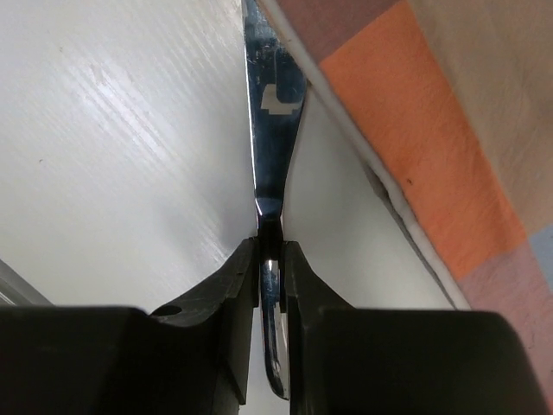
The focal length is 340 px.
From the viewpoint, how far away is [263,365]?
17.6 centimetres

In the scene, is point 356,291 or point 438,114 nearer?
point 438,114

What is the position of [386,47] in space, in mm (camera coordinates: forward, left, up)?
(111, -34, 52)

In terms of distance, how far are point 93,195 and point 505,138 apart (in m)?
0.163

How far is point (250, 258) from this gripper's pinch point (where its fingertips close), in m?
0.031

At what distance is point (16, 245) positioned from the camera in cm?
14.9

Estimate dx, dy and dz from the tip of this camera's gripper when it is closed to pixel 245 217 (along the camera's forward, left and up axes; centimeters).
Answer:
(-0.5, 1.0, 1.4)

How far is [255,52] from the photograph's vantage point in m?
0.117

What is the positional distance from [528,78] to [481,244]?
64mm

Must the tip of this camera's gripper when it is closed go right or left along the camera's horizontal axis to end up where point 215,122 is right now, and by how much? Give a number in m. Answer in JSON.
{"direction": "left", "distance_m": 0.020}

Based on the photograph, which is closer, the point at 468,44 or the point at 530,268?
the point at 468,44

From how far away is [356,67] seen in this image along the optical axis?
0.371 ft

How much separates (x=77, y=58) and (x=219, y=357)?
0.383 ft

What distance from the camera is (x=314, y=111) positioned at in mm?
127

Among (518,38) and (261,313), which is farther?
(261,313)

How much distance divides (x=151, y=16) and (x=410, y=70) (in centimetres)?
9.1

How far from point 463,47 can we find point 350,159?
5.3cm

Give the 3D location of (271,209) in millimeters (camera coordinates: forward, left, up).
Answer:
(139, 5, -2)

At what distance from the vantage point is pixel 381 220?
0.145 meters

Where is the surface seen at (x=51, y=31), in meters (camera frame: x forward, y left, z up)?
(0.117, 0.081, 0.061)

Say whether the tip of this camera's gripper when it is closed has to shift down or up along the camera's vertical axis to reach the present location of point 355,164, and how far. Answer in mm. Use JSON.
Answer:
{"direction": "up", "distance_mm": 35}

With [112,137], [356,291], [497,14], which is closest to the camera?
[497,14]

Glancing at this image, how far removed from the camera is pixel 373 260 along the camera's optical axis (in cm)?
15.2

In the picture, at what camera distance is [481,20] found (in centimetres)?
10.8

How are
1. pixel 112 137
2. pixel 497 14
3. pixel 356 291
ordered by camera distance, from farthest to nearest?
pixel 356 291
pixel 112 137
pixel 497 14

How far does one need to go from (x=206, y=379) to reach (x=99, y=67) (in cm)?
11.5

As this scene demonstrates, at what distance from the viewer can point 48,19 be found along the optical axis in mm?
116
